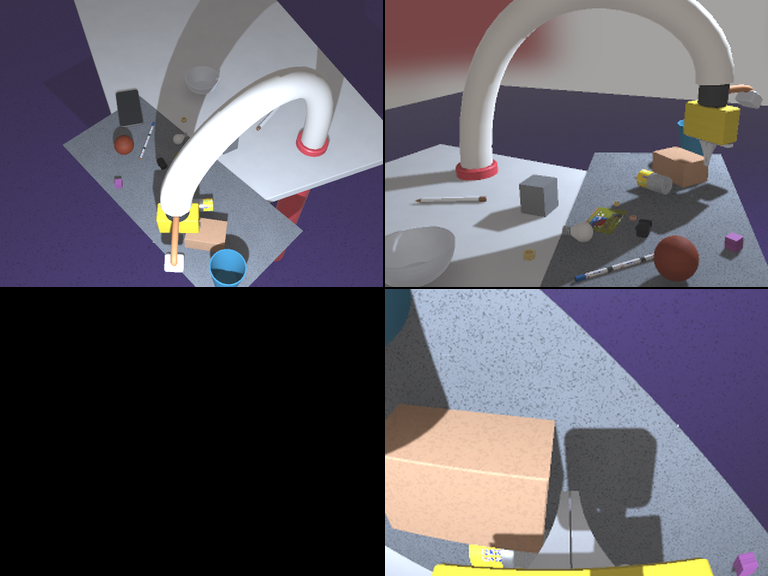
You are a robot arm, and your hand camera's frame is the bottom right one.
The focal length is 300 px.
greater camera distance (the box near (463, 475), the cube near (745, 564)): the cube
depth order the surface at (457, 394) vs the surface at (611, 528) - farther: the surface at (611, 528)
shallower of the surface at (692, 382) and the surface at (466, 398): the surface at (466, 398)
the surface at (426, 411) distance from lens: 0.16 metres
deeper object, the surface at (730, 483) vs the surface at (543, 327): the surface at (730, 483)
